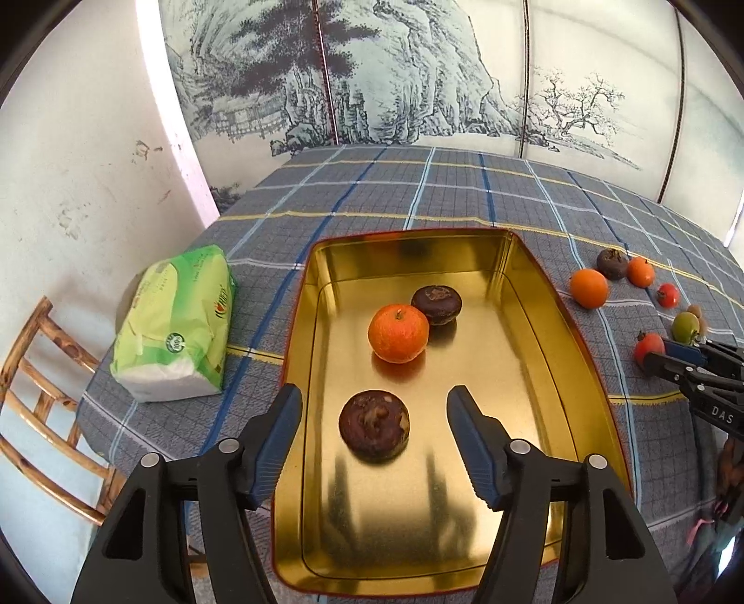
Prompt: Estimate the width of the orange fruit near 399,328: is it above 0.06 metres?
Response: No.

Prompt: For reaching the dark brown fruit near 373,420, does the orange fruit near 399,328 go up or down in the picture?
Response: down

